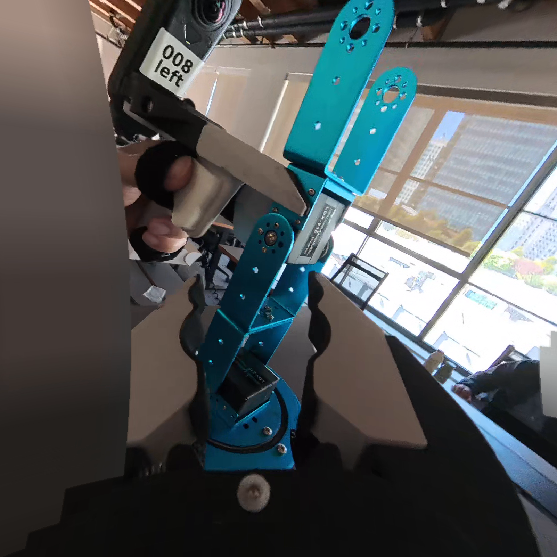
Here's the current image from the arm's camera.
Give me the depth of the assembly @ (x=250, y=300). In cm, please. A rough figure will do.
15 centimetres.
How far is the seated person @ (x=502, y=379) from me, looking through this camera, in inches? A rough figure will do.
69 inches.
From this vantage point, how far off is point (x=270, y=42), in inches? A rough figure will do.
177 inches.
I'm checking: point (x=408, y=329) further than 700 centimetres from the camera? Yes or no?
No.
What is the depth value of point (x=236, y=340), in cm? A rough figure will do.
16 centimetres.
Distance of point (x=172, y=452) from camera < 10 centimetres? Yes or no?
Yes.
